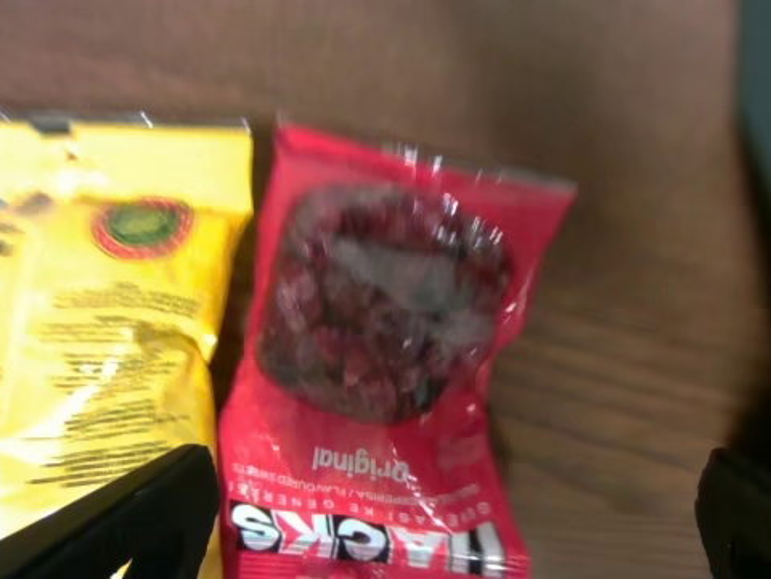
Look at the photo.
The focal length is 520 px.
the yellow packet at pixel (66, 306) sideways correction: 114 millimeters to the left
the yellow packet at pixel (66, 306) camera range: 153 millimeters
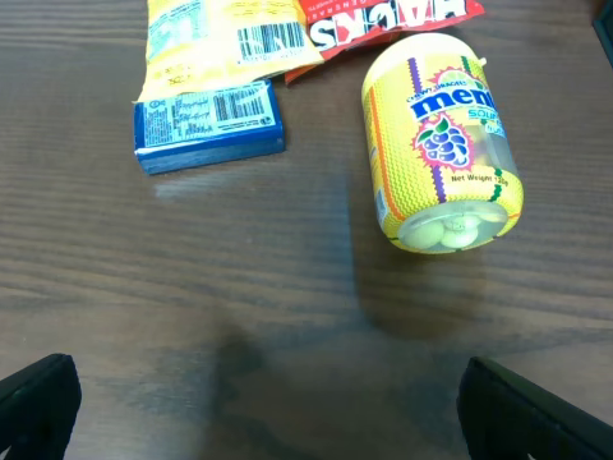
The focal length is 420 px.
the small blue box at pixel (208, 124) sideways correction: 29 millimeters to the left
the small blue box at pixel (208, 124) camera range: 215 millimeters
